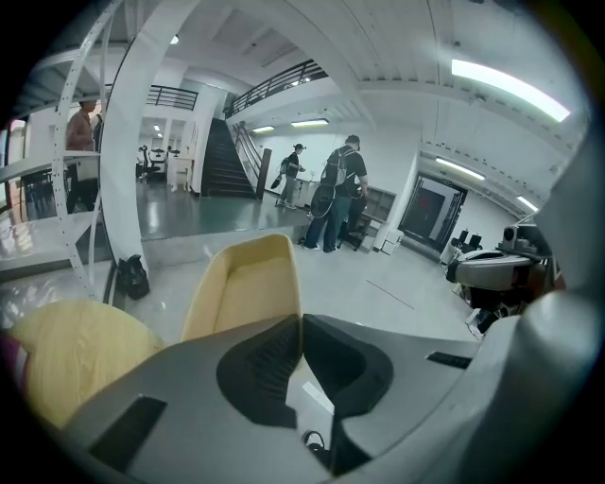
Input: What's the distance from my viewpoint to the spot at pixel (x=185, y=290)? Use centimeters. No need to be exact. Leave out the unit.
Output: 96
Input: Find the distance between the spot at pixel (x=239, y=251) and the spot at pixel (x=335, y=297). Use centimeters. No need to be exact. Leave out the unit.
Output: 141
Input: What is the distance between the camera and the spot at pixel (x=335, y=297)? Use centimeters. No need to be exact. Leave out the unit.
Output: 140
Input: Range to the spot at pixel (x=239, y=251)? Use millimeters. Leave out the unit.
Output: 183
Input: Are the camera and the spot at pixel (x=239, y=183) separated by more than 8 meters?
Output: No
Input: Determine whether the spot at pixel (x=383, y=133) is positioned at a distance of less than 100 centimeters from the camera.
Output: No
